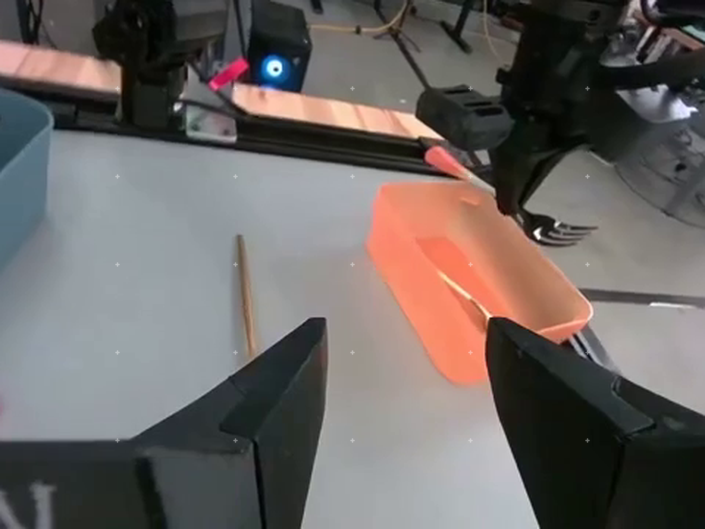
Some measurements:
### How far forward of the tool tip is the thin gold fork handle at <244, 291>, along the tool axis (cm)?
24.6 cm

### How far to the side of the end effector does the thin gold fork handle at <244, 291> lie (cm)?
11.2 cm to the left

